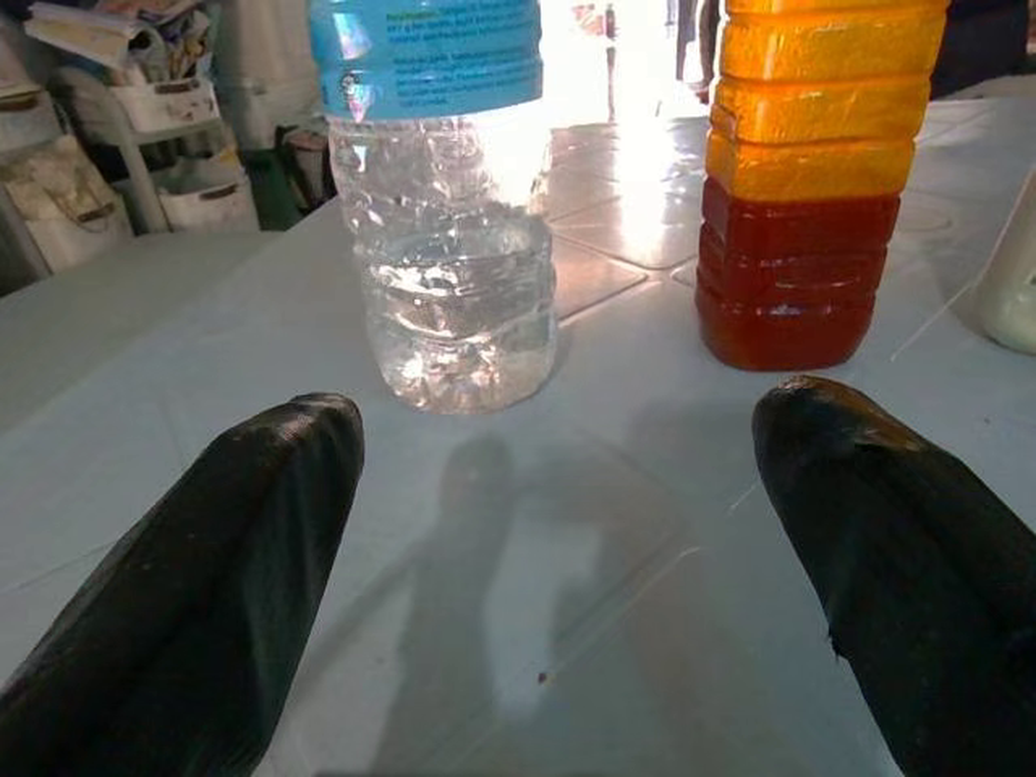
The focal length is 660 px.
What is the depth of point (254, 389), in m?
0.256
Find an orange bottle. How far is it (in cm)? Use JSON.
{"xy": [821, 89], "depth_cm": 18.2}
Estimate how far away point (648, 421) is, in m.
0.217
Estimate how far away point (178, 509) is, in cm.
6.6
